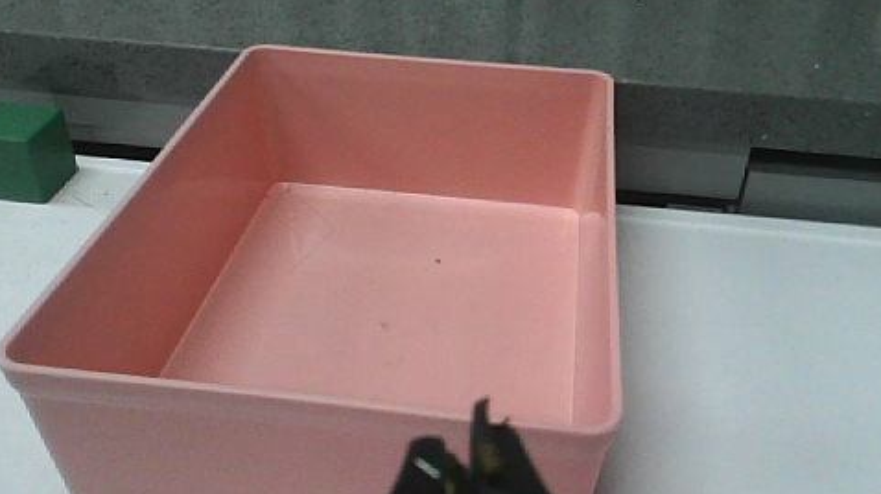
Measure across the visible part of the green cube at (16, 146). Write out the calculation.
Real size ≈ 7.4 cm
Endpoints: (5, 101), (31, 201)
Apparent size = √((31 − 5)² + (201 − 101)²) = 103 px
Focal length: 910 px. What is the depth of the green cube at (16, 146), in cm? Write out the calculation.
Depth = focal length × real size / apparent size = 910 × 7.4 / 103 = 65.4 cm
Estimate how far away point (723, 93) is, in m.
0.585
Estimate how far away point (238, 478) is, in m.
0.367
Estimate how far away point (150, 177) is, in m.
0.459
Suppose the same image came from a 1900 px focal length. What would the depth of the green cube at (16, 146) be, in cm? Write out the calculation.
Depth = focal length × real size / apparent size = 1900 × 7.4 / 103 = 136.5 cm
